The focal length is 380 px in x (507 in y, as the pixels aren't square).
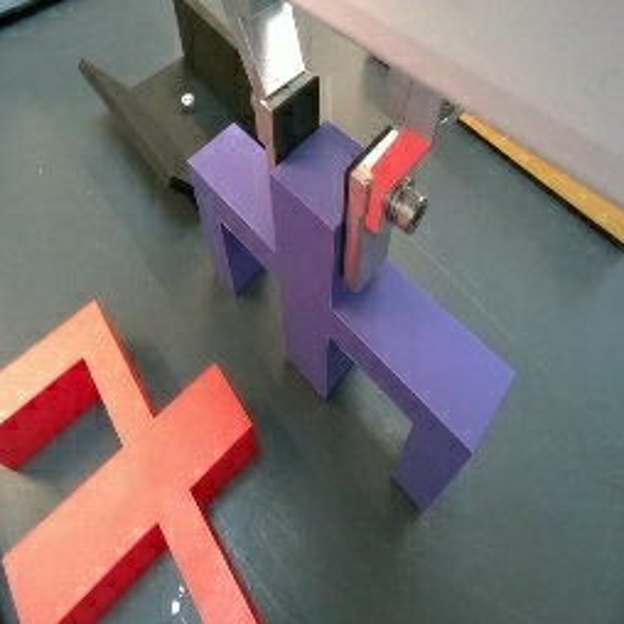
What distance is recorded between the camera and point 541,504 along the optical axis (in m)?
0.189

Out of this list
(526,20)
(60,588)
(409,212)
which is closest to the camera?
(526,20)

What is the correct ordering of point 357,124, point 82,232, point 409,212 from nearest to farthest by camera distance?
1. point 409,212
2. point 82,232
3. point 357,124

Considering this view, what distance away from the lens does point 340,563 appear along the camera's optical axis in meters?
0.176

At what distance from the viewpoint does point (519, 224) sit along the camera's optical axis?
260 millimetres

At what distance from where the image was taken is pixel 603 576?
177 mm

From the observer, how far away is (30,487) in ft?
0.606

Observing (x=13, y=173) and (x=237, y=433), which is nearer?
(x=237, y=433)

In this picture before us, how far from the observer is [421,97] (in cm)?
10.0

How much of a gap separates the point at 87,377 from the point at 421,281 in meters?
0.192

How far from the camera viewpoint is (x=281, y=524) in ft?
0.598

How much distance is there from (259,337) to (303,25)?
245 mm

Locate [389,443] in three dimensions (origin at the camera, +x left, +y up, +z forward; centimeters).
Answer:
(-4.0, -5.1, 19.9)

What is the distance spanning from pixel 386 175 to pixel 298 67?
5.0 centimetres

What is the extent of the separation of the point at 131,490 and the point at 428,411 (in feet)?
0.402

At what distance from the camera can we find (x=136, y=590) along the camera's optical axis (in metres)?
0.168

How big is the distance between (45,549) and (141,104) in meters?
0.239

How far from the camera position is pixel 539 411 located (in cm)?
20.8

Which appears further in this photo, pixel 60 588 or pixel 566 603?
pixel 566 603

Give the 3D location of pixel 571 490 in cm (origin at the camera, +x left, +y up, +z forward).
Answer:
(-12.9, -6.7, 19.2)

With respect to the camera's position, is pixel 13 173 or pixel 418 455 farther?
pixel 13 173

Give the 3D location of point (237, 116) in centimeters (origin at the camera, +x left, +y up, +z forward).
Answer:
(5.7, 11.1, 28.9)

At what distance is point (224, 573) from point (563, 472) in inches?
6.66
